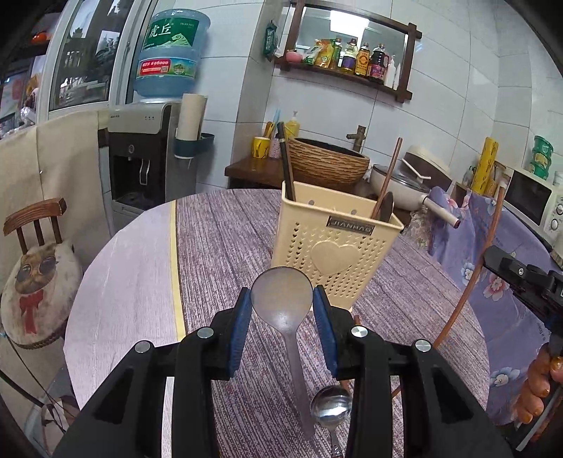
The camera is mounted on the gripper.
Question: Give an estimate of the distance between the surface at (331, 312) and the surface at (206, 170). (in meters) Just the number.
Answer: 0.949

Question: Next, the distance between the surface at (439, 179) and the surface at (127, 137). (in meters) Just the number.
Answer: 1.381

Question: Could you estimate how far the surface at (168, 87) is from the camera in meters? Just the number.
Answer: 0.563

